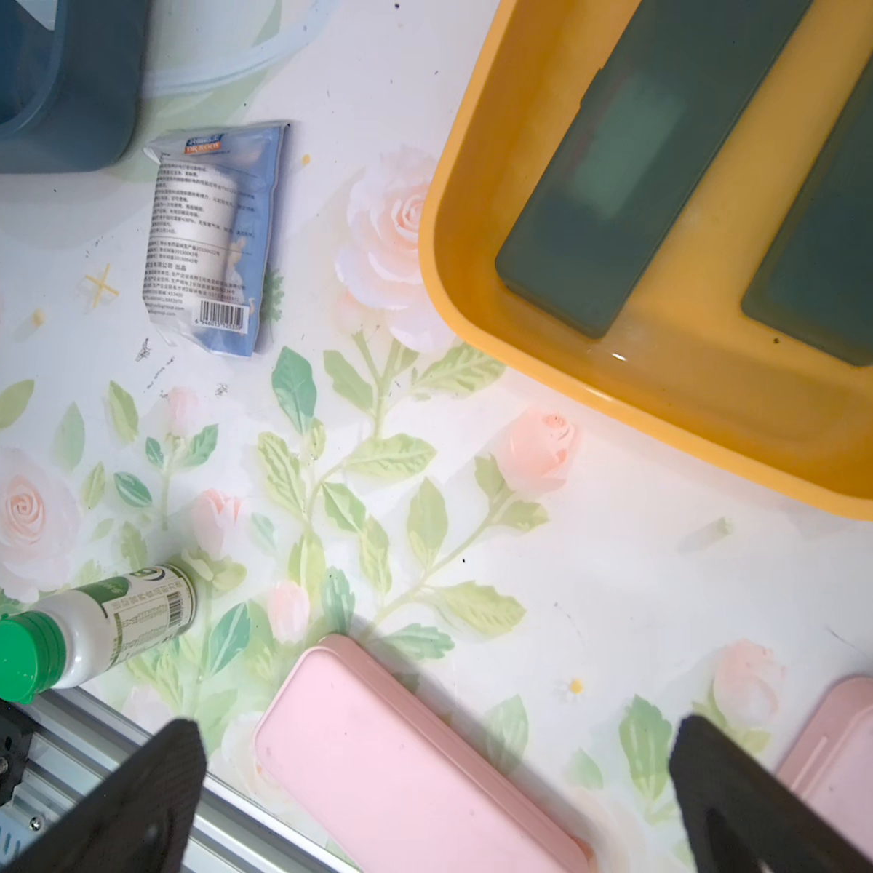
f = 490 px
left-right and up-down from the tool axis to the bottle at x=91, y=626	Left by 19.0cm / down by 10.9cm
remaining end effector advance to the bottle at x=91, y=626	13.6cm
